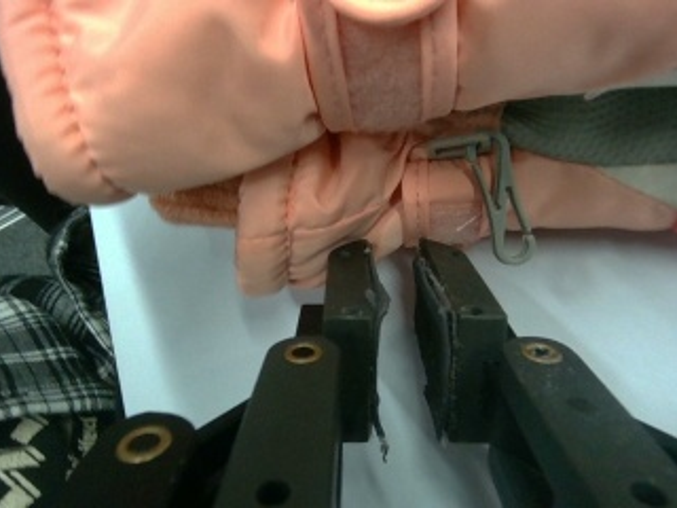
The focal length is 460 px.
Of pixel (331, 45) and the small grey clip at (498, 195), the shallower in depth is pixel (331, 45).
In this image, the depth of pixel (273, 68) is roughly 8.4 centimeters.
The camera sees pixel (58, 164) at a depth of 8.9 centimeters.
The additional distance from the camera to pixel (178, 371), beyond pixel (481, 483), is 3.3 centimeters.
Behind pixel (445, 269), at a greater camera distance, sits pixel (193, 382), by 4.5 centimeters.
